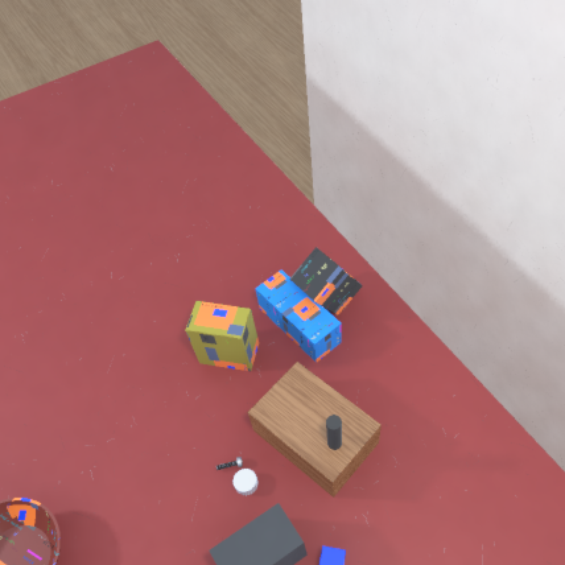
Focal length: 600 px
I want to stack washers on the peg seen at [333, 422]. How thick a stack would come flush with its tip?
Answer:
55 mm
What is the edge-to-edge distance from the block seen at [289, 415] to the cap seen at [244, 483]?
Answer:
36 mm
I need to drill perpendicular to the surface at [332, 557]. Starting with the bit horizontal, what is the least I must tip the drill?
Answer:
90°
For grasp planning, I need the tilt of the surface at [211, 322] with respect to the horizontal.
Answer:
0°
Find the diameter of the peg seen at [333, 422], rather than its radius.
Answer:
15 mm
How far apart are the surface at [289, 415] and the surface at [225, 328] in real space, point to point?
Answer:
120 mm
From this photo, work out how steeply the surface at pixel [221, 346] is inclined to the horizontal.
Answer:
90°
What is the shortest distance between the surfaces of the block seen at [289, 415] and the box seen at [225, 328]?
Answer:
55 mm
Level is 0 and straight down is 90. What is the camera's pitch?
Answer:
54°
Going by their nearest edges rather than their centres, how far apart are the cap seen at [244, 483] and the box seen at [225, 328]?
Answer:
123 mm
